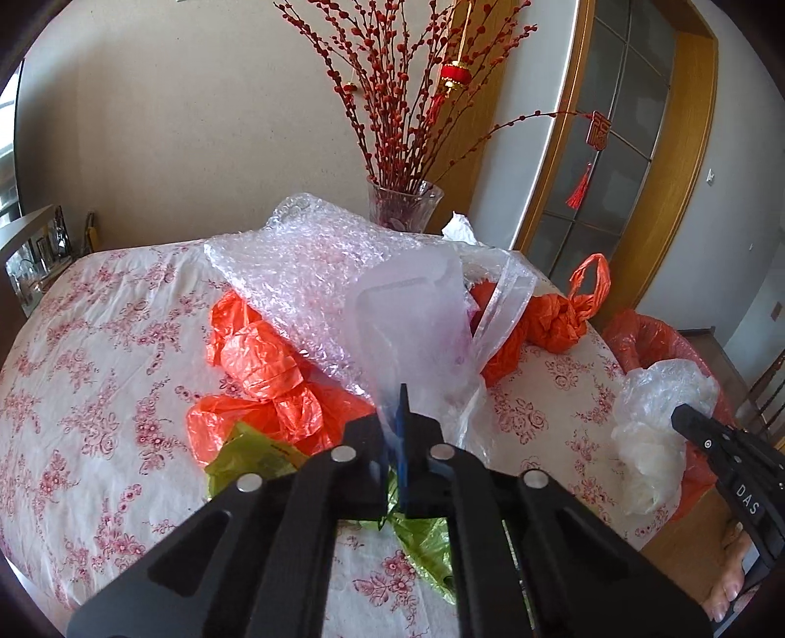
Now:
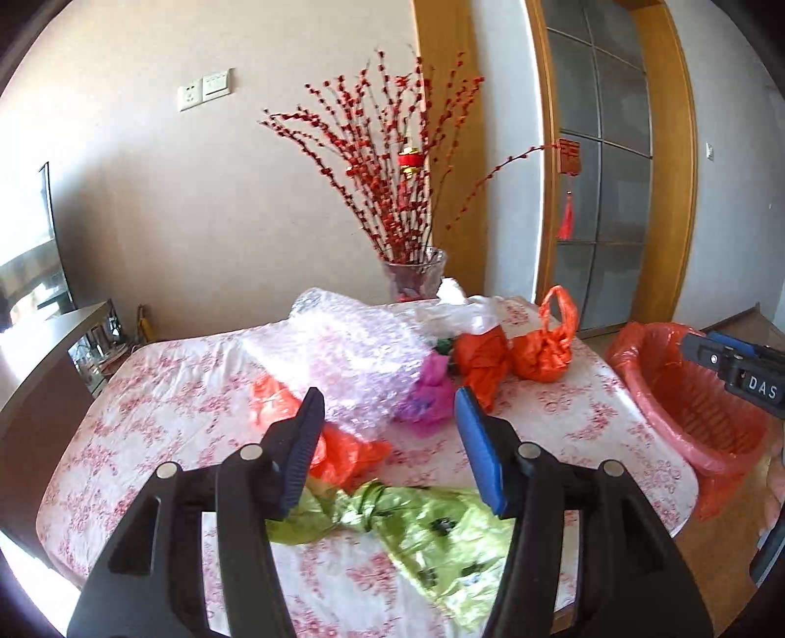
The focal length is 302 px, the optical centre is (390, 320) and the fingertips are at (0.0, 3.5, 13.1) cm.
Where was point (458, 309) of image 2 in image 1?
[480, 251]
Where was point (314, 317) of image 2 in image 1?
[304, 228]
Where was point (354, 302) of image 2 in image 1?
[358, 218]
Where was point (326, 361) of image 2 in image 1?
[326, 289]
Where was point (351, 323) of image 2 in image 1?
[359, 243]
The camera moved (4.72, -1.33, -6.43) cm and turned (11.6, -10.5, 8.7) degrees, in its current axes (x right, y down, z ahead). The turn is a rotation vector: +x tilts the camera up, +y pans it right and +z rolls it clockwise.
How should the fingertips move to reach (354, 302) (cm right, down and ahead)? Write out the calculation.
In image 1: (358, 218)
Lens distortion: small
Corrected for the turn = (358, 218) rotated by (-11.6, 10.5, -8.7) degrees = (404, 284)
Parallax in x = 404 - 354 = 50 px
Pixels from centre = 404 - 390 = 14 px
Depth = (focal length · move right - pixels from centre · move ahead) / parallax = (302 · 4.72 - 14 · (-6.43)) / 50 = (1425.44 - (-90.02)) / 50 = 1515.46 / 50 = 30.3 cm
Right of the camera = (x - centre x) · depth / focal length = (354 - 390) · 30.3 / 302 = -3.6 cm
Down from the camera = (y - centre y) · depth / focal length = (302 - 320) · 30.3 / 302 = -1.8 cm
From the fingertips = (right, down, depth) - fingertips = (-3.6, -1.8, 30.3) - (0.0, 3.5, 13.1) = (-3.6, -5.3, 17.2) cm
Would the fingertips close on that exact spot? no
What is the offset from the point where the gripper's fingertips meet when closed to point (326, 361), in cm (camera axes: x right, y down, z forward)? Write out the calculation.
In image 1: (326, 289)
Lens distortion: small
Corrected for the turn = (326, 289) rotated by (-11.6, 10.5, -8.7) degrees = (383, 356)
Parallax in x = 383 - 326 = 57 px
Pixels from centre = 383 - 390 = -7 px
Depth = (focal length · move right - pixels from centre · move ahead) / parallax = (302 · 4.72 - (-7) · (-6.43)) / 57 = (1425.44 - 45.01) / 57 = 1380.43 / 57 = 24.2 cm
Right of the camera = (x - centre x) · depth / focal length = (326 - 390) · 24.2 / 302 = -5.1 cm
Down from the camera = (y - centre y) · depth / focal length = (361 - 320) · 24.2 / 302 = 3.3 cm
From the fingertips = (right, down, depth) - fingertips = (-5.1, 3.3, 24.2) - (0.0, 3.5, 13.1) = (-5.1, -0.2, 11.1) cm
Would the fingertips close on that exact spot? no
